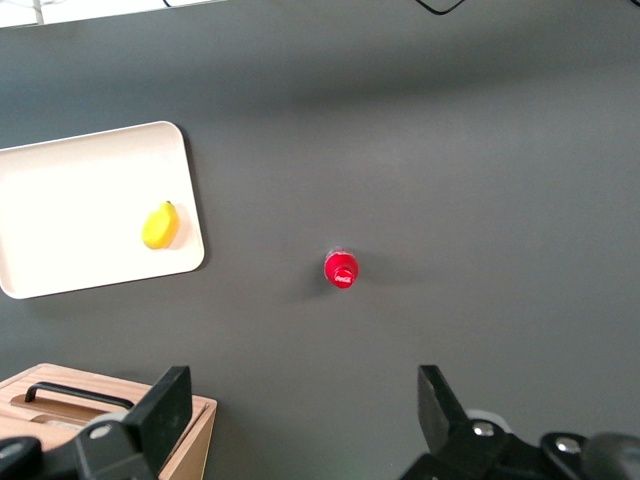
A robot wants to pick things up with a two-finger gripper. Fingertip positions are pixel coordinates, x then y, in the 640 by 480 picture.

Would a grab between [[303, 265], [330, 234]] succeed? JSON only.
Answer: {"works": false, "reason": "misses"}

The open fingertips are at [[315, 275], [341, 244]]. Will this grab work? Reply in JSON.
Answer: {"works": false, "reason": "slips"}

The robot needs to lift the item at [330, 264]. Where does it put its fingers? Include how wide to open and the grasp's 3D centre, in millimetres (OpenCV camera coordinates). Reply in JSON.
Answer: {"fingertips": [[312, 280], [371, 267]], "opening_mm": 88, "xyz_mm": [26, 48, 566]}

